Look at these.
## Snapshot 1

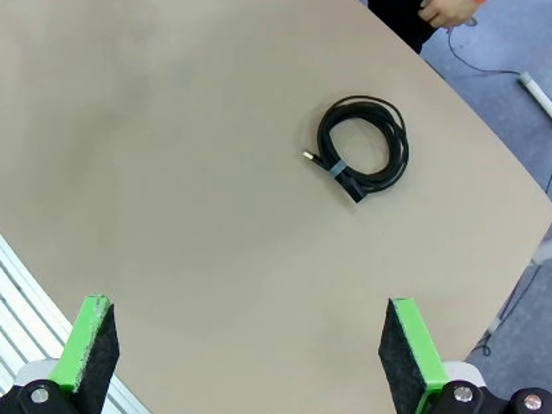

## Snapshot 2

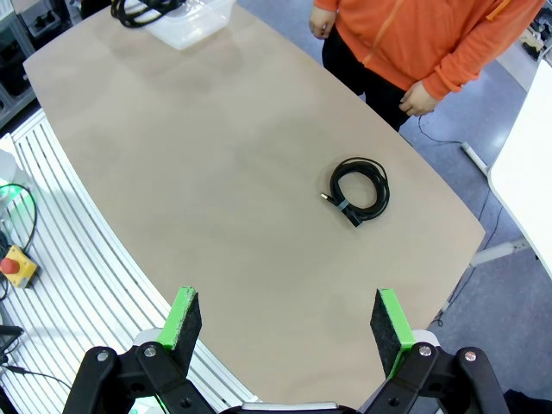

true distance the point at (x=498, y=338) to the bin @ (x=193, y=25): 2127mm.
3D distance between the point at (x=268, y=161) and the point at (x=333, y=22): 592mm.
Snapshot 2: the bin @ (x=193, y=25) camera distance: 608mm.
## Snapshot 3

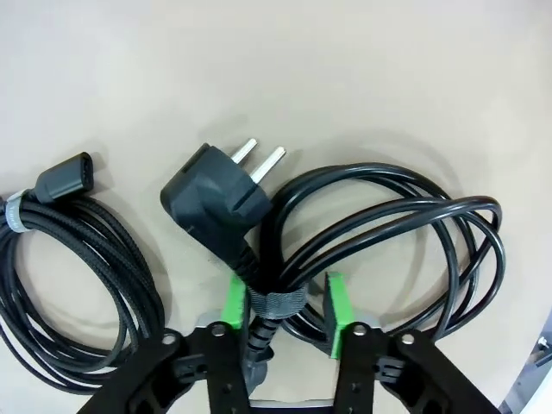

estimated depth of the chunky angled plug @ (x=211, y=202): 110mm.
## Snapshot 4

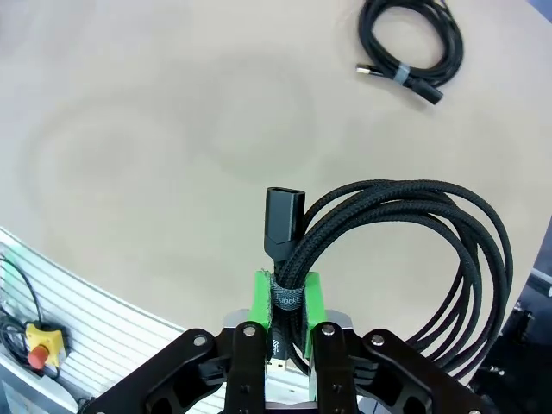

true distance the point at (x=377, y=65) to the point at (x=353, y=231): 175mm.
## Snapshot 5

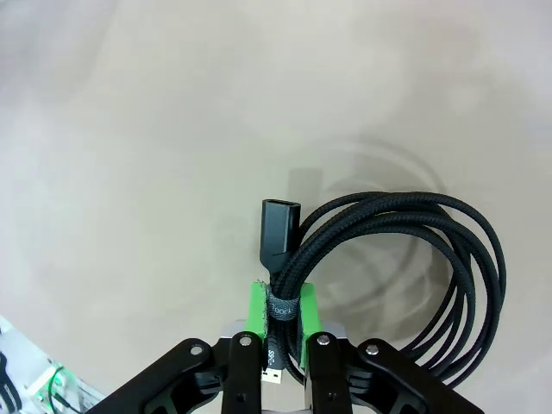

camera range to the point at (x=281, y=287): 131mm.
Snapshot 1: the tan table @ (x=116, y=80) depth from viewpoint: 573mm.
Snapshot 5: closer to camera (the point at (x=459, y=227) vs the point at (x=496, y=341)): The point at (x=459, y=227).
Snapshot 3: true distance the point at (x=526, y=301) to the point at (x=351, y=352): 197mm.
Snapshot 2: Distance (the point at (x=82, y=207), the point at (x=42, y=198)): 141mm.
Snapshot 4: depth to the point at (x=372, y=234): 322mm.
